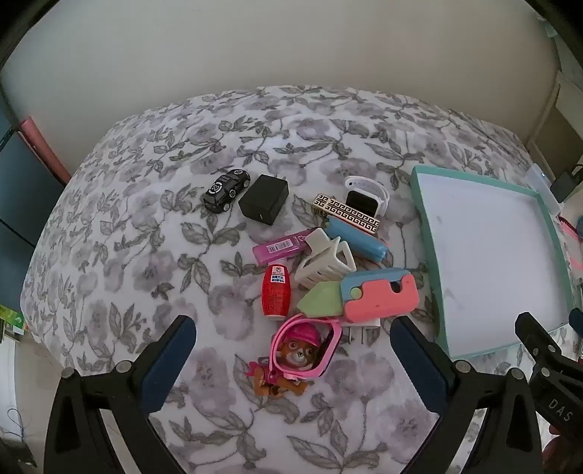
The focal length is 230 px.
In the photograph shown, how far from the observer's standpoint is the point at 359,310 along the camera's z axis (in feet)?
0.54

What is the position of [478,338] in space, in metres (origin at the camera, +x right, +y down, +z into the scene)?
(0.206, 0.107, 0.171)

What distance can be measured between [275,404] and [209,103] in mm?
596

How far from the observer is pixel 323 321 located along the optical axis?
178 mm

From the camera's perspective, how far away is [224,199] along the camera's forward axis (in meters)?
0.28

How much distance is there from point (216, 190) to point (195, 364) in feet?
0.67

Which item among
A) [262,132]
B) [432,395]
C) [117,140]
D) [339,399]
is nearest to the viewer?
[432,395]

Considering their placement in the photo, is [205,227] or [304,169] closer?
[205,227]

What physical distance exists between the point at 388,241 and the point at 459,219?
0.11 meters

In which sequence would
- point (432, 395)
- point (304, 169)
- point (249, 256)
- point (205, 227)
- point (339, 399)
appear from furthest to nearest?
point (304, 169) → point (205, 227) → point (249, 256) → point (339, 399) → point (432, 395)

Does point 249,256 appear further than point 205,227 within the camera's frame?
No

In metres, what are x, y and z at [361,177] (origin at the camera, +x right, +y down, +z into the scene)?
(0.088, -0.075, 0.272)

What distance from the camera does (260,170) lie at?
319 millimetres

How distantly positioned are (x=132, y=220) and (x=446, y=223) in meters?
0.45

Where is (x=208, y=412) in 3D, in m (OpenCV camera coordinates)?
(-0.084, 0.173, 0.170)

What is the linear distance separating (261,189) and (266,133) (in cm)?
15.5

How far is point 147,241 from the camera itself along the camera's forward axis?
281 mm

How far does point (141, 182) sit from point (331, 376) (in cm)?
42.2

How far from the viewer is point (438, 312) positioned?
0.18 meters

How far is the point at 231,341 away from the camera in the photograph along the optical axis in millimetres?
208

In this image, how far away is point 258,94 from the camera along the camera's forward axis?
1.474 feet

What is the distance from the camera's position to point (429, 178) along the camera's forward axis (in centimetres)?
26.9

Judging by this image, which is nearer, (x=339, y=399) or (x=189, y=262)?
(x=339, y=399)
